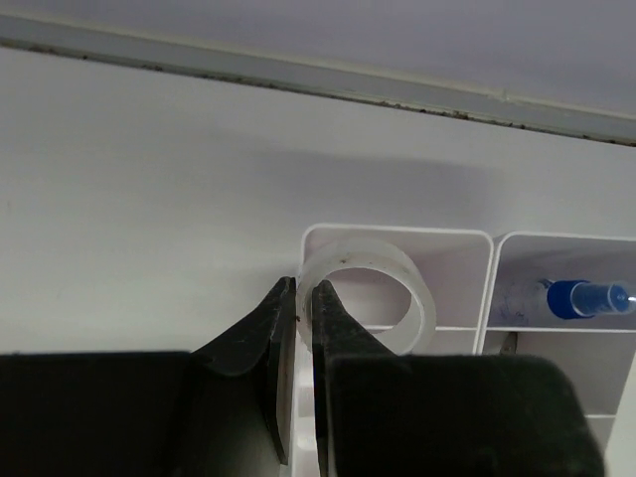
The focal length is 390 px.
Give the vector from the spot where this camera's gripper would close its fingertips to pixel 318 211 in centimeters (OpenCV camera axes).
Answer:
(0.4, -4.3, 16.6)

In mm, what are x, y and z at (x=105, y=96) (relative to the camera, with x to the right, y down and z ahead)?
(-176, -120, 315)

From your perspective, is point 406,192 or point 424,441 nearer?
point 424,441

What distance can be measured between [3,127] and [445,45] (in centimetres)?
36.0

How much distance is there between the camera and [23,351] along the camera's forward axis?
27.8 cm

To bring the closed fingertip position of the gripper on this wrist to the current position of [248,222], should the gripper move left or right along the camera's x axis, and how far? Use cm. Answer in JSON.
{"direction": "left", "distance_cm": 5.1}

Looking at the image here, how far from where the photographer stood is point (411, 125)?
1.102ft

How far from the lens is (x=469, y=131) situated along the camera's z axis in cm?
34.0

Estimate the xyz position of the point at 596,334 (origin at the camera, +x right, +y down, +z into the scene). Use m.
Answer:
(0.166, 0.054, 0.231)

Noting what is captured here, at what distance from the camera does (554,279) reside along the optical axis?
0.240m

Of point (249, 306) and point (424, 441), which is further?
point (249, 306)

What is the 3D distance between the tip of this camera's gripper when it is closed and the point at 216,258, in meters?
0.170

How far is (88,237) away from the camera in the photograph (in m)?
0.295

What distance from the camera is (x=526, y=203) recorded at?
1.095 ft

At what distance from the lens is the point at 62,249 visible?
0.292m

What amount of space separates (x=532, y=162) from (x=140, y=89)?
1.118ft

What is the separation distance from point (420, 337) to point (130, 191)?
0.252 m

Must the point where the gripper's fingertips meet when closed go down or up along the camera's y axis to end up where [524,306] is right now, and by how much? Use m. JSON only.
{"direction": "down", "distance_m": 0.023}

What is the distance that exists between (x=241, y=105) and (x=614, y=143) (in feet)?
1.112

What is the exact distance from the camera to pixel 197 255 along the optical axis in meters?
0.301

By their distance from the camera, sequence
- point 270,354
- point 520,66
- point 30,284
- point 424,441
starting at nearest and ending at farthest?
point 424,441 < point 270,354 < point 30,284 < point 520,66

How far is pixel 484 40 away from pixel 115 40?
30.8cm

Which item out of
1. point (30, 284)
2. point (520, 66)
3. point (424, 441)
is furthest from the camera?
point (520, 66)

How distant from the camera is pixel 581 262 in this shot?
0.223m

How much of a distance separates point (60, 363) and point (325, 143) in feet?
1.010

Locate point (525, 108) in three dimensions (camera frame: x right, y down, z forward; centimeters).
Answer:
(18.8, -12.5, 35.5)
